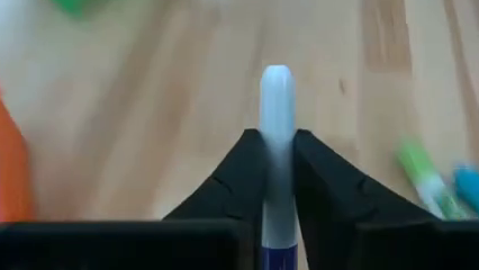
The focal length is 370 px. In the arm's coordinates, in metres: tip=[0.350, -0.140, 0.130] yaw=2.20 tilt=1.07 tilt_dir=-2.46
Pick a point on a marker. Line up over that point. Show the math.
Marker: at (274, 122)
Where the gripper would land: (280, 149)
Error right in the image ≈ -0.001 m
Error up in the image ≈ 0.001 m
Image right, in the arm's axes = (cos(yaw), sin(yaw)) = (cos(2.20), sin(2.20)) = (-0.589, 0.808)
Image up, in the arm's axes = (-sin(yaw), cos(yaw)) = (-0.808, -0.589)
Move = error right × image right + error up × image up = -0.001 × (-0.589, 0.808) + 0.001 × (-0.808, -0.589) = (0.000, -0.001) m
Goal = tip + move = (0.350, -0.140) + (0.000, -0.001) = (0.350, -0.141) m
Length of the move = √(0.000² + (-0.001)²) = 0.001 m
Lined up already (within 0.02 m)? 0.001 < 0.02, so yes
